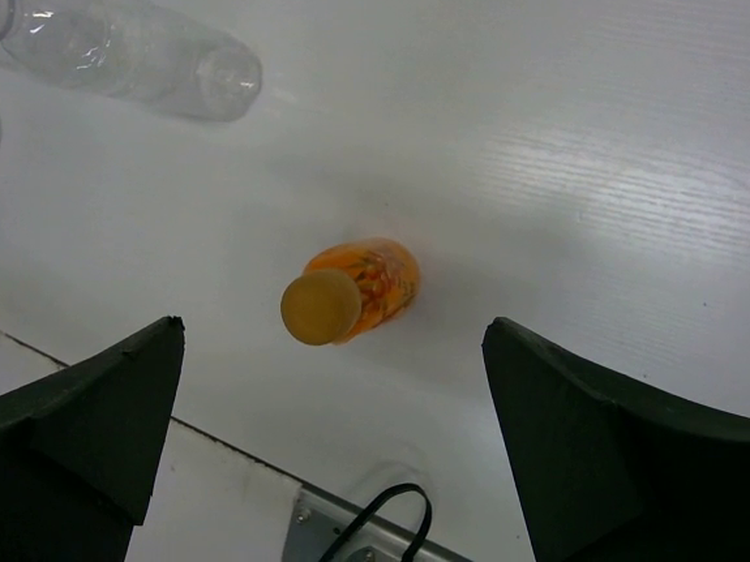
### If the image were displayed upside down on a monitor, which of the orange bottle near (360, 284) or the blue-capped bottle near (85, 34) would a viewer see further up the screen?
the orange bottle

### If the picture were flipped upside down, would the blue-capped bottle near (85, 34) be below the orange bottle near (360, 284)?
yes

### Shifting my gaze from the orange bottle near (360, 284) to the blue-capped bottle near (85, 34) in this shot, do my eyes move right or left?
left

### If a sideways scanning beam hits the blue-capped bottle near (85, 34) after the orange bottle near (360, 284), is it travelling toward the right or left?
left

